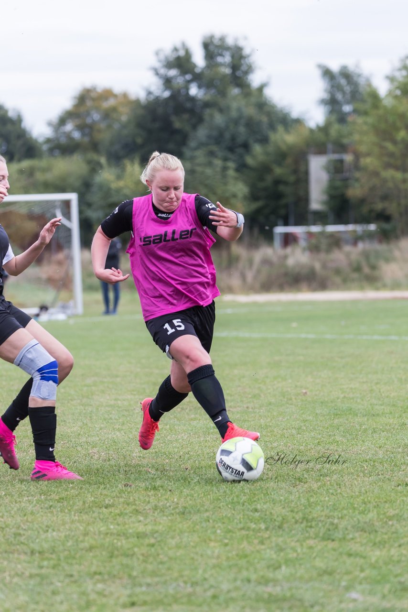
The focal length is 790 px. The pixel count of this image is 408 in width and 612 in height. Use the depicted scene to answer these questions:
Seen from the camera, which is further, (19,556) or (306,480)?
(306,480)

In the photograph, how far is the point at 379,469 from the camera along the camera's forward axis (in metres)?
4.73

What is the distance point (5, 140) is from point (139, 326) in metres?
50.4

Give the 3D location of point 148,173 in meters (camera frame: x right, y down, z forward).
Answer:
(-0.35, -0.85, 5.05)

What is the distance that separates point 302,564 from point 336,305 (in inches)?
748

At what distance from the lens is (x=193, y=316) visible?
5.06 m

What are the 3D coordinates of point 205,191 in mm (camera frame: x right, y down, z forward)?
(89, -6091, 42000)

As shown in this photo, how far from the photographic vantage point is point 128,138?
2333 inches

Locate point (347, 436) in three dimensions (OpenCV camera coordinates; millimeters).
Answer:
(1053, 958, 5781)

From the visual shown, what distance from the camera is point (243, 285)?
28.4 metres

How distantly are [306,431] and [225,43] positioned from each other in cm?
6086

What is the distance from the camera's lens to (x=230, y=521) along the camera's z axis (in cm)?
370

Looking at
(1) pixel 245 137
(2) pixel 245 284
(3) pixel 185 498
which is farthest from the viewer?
(1) pixel 245 137

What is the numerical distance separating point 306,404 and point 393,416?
0.94 metres

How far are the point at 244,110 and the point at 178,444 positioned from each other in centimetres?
4989

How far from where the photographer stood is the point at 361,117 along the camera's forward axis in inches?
1615

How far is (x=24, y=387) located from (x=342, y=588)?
2885mm

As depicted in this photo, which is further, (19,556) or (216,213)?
(216,213)

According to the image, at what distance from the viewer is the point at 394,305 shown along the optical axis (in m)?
20.8

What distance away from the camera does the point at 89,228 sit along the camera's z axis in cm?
5522

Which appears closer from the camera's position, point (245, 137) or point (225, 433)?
point (225, 433)

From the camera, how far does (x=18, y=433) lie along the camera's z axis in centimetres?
649

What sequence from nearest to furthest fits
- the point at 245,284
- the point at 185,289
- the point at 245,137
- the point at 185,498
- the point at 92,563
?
the point at 92,563 → the point at 185,498 → the point at 185,289 → the point at 245,284 → the point at 245,137
